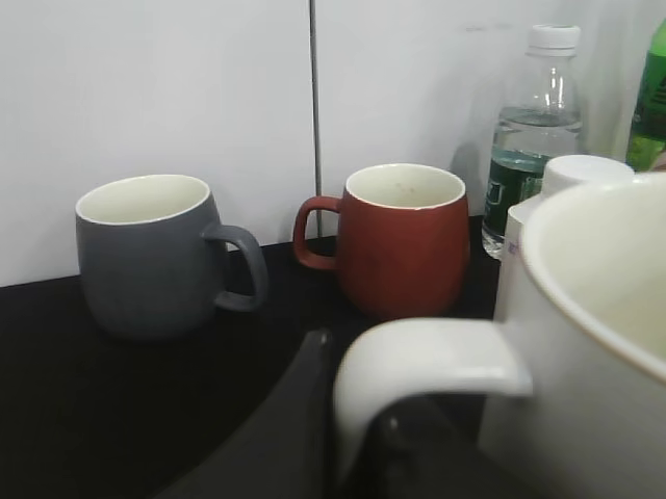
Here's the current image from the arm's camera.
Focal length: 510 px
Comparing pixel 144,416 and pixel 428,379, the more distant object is pixel 144,416.
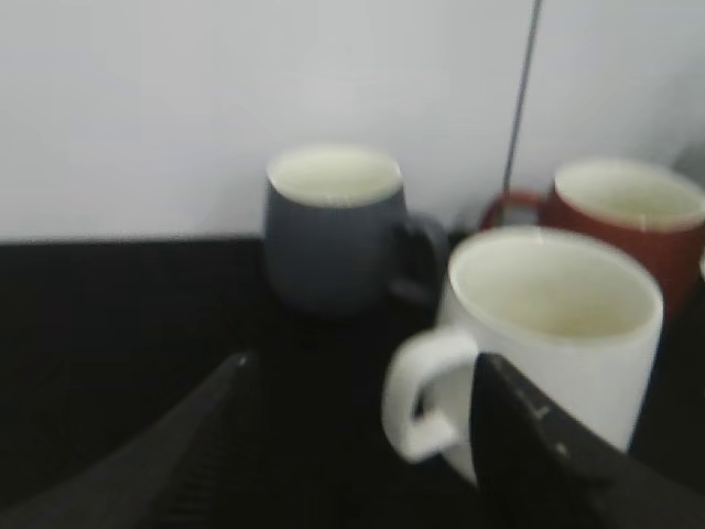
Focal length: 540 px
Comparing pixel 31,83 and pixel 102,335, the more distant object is pixel 31,83.
